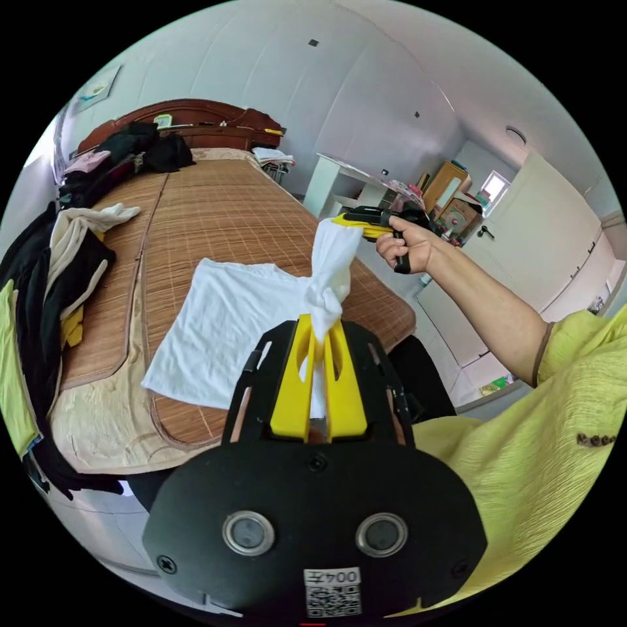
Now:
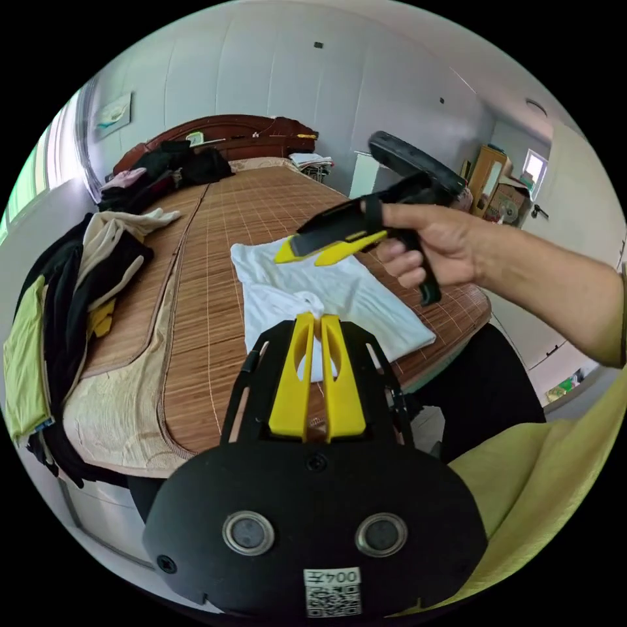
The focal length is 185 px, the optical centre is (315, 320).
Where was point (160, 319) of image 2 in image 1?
[133, 329]
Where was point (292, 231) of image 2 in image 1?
[249, 243]
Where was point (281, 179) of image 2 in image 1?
[241, 176]
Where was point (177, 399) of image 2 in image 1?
[167, 403]
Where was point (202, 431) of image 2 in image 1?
[192, 426]
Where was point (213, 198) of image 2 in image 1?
[173, 193]
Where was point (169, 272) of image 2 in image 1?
[134, 279]
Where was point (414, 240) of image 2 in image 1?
moved
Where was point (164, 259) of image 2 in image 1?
[127, 264]
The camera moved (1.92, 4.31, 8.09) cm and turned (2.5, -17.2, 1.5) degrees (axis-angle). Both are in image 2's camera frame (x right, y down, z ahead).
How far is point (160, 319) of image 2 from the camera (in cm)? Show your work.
Match in image 1: (133, 329)
Lens distortion: too large to triangulate
Depth ≈ 26.8 cm
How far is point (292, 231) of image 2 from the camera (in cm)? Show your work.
Match in image 1: (249, 243)
Lens distortion: too large to triangulate
Depth ≈ 50.0 cm
